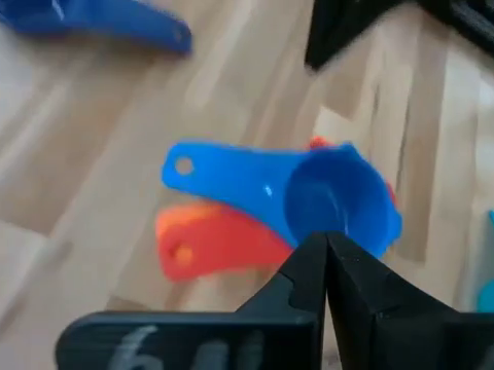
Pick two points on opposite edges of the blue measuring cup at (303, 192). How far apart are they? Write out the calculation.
Actual span ≈ 13.9 cm
Edges: (163, 177), (392, 203)
Apparent span = √((392 - 163)² + (203 - 177)²) = 230 px
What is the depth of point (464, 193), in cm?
33.8
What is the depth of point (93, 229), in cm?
19.8
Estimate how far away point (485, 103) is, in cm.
40.0
